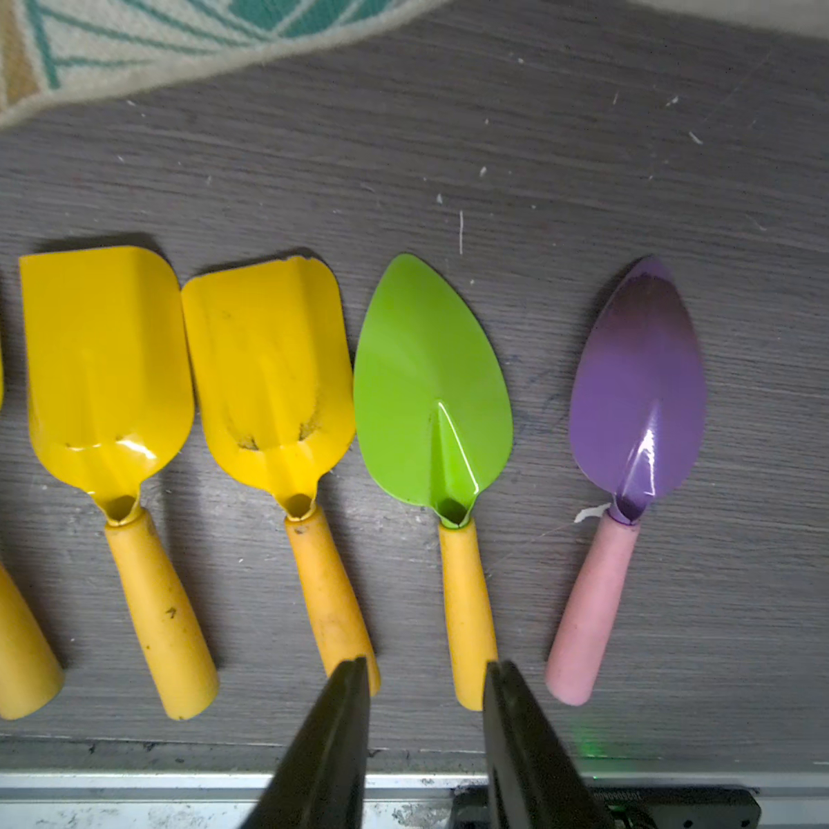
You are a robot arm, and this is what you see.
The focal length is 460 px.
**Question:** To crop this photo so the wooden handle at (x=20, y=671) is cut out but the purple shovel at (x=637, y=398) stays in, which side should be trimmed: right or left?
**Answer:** Left

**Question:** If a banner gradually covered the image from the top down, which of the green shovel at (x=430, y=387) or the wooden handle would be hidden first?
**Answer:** The green shovel

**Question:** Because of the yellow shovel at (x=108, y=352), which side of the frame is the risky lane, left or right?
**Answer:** Left

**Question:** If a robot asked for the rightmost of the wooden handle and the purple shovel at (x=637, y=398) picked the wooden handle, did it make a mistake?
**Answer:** Yes

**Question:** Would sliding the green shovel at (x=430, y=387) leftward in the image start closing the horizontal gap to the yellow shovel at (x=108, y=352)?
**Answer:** Yes

